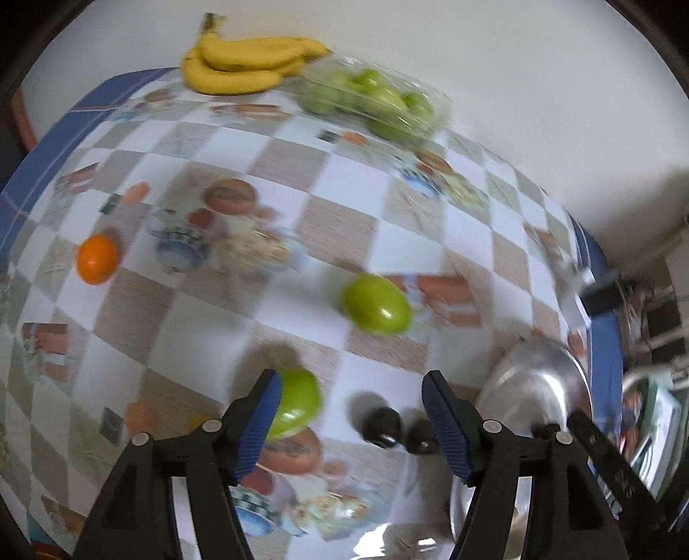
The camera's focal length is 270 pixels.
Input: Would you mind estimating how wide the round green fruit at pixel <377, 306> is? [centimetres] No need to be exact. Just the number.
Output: 4
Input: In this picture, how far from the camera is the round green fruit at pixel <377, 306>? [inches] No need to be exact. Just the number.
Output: 6
